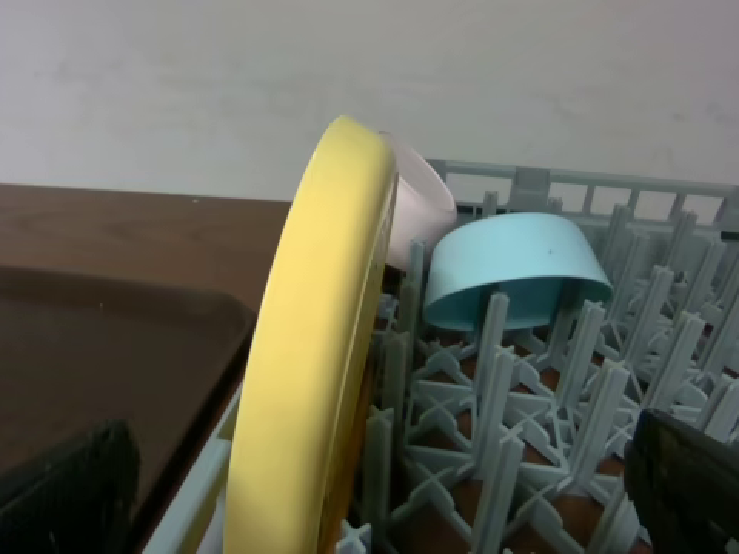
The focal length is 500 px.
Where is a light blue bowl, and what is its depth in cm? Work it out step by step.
Location: (521, 254)
Edges: (430, 274), (601, 268)
Span in pixels = sqrt((601 - 430)^2 + (274 - 268)^2) = 171 px
Physical span ≈ 10.0 cm
Depth = focal length * physical span / span in pixels = 500 * 10.0 / 171 = 29.2 cm
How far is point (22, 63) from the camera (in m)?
0.559
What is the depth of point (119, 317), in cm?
40.6
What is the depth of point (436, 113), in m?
0.548
